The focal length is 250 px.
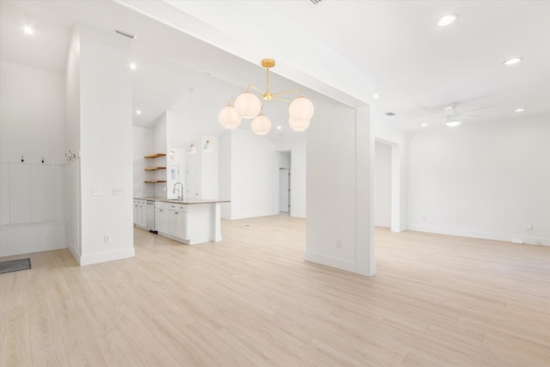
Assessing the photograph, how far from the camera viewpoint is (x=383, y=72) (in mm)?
3818

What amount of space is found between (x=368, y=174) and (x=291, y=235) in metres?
3.45

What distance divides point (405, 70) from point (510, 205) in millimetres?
5087

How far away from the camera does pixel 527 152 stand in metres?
6.01

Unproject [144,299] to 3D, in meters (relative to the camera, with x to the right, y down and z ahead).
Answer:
(-1.51, 1.35, 2.92)

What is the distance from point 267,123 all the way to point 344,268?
8.31 feet

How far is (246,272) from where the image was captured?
12.8ft

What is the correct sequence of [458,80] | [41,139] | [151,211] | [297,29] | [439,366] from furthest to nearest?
[151,211], [41,139], [458,80], [297,29], [439,366]

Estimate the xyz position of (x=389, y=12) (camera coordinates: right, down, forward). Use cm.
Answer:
(112, -167, 246)

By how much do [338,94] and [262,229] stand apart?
509 centimetres

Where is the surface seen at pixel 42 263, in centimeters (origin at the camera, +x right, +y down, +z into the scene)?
(-391, 135, 424)

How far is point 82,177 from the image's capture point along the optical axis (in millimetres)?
4055

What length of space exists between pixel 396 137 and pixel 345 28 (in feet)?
16.9

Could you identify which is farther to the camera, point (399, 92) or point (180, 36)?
point (399, 92)

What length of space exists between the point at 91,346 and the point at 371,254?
3415 millimetres

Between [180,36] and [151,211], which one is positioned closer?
[180,36]

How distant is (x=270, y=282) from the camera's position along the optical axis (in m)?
3.49

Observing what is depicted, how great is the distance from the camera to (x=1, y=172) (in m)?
4.92

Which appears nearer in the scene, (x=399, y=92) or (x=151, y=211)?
(x=399, y=92)

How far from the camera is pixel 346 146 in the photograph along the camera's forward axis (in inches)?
158

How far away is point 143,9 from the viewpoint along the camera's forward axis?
169 cm

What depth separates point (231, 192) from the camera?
9.77 m

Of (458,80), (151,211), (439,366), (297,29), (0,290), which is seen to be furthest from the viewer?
(151,211)
